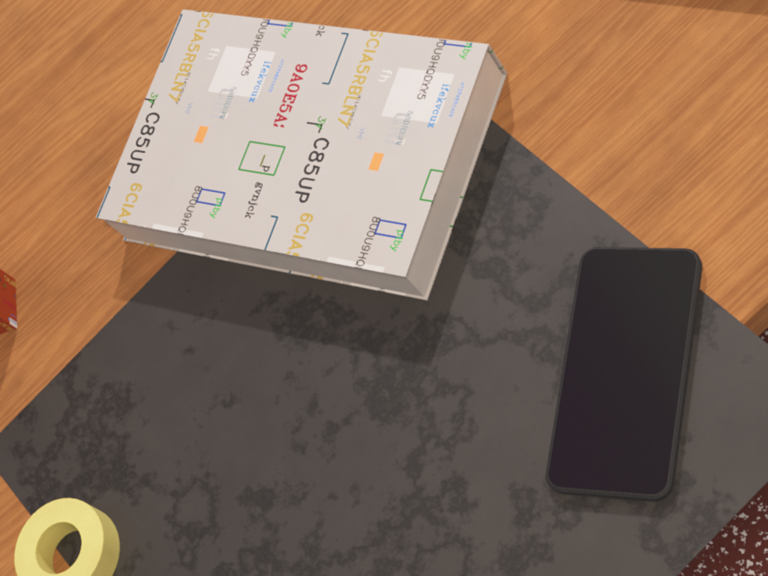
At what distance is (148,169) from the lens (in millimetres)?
1067

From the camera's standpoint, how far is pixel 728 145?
0.957m

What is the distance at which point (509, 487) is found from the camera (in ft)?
3.034

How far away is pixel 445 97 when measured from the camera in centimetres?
100.1

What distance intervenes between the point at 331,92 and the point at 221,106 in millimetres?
76

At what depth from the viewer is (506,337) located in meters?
0.962

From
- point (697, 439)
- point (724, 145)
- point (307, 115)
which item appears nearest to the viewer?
point (697, 439)

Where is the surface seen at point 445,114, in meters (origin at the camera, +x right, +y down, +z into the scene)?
(0.037, -0.103, 0.996)

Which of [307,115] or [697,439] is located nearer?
[697,439]

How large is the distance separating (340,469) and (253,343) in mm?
107

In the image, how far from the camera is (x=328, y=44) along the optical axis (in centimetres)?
105.1

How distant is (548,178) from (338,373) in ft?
0.556

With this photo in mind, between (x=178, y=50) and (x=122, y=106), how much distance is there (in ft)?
0.237

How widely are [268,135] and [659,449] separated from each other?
32.0 centimetres

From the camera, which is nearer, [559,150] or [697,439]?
[697,439]

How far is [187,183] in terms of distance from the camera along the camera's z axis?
41.35 inches

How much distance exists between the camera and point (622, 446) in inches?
35.42

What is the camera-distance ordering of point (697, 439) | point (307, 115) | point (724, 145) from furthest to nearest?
point (307, 115)
point (724, 145)
point (697, 439)

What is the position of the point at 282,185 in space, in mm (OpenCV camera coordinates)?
(-62, -62, 1021)

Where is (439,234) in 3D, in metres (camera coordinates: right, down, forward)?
(0.033, -0.032, 0.996)

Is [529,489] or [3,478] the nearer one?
[529,489]

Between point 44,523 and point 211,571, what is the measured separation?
0.112 m

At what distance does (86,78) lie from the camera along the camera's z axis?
1.169 m
